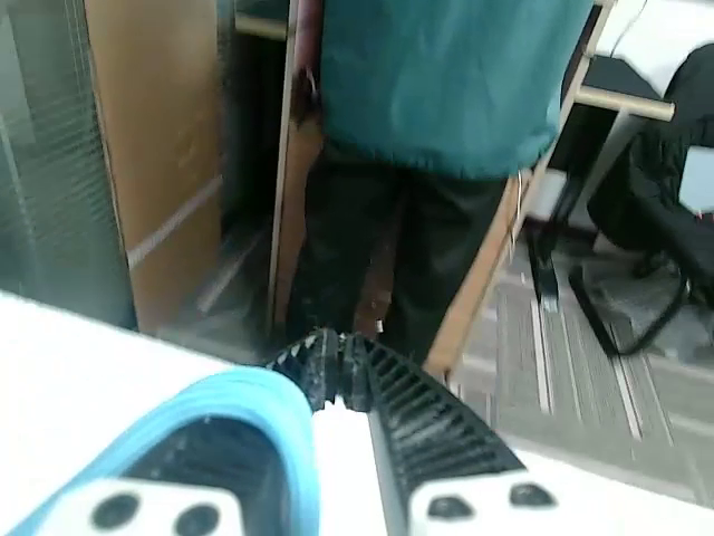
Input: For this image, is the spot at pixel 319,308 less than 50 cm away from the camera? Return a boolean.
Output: False
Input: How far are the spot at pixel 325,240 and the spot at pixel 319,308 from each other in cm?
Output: Roughly 14.3 cm.
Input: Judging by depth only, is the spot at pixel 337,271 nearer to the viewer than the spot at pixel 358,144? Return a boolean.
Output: False
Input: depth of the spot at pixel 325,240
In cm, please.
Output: Roughly 80.8 cm.
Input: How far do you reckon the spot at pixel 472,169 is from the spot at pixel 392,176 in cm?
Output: Roughly 12.4 cm.
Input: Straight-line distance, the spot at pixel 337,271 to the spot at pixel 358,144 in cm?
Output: Roughly 23.1 cm.
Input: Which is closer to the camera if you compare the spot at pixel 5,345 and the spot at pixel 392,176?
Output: The spot at pixel 5,345.
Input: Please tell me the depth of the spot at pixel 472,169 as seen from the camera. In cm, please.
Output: Roughly 67.1 cm.
